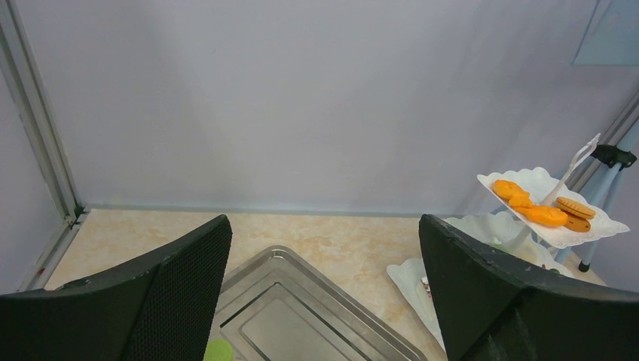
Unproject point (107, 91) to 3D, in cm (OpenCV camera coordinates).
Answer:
(-37.0, -15.2, 54.7)

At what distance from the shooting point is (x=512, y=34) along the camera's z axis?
2.000ft

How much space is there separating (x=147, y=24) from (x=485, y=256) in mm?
585

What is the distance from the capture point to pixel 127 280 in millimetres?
77

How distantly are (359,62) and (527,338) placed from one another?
580 millimetres

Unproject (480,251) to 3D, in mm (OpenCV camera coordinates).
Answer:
(46, 21, 97)

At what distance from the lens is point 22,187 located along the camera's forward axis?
1.724 ft

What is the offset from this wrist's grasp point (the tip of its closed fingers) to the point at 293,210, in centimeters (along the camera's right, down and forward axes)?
(-7.3, 5.1, 60.7)

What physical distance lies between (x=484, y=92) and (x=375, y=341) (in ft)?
1.742

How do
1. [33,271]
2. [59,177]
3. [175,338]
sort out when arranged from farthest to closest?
1. [59,177]
2. [33,271]
3. [175,338]

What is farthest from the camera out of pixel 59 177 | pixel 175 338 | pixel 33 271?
pixel 59 177

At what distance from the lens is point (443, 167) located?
770mm

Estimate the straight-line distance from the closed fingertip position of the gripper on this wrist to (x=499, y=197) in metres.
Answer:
0.394

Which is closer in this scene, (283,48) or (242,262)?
(283,48)

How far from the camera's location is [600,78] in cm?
69.9

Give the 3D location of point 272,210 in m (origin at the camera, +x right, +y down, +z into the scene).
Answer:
(-0.120, 0.069, 0.743)

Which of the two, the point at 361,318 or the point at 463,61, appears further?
the point at 463,61

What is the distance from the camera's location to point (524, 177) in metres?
0.494

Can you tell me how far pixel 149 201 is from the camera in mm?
684

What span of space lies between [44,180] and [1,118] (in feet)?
0.460

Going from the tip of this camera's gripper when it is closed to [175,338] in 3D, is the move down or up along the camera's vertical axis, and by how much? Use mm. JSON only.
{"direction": "down", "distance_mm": 28}

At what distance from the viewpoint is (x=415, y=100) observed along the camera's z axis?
656mm

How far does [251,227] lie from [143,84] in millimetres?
331

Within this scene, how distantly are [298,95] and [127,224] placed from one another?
1.360 ft

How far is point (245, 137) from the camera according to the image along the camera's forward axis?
63.9 centimetres

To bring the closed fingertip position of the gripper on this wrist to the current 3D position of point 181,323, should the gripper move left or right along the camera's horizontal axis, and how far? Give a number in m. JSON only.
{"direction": "left", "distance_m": 0.045}
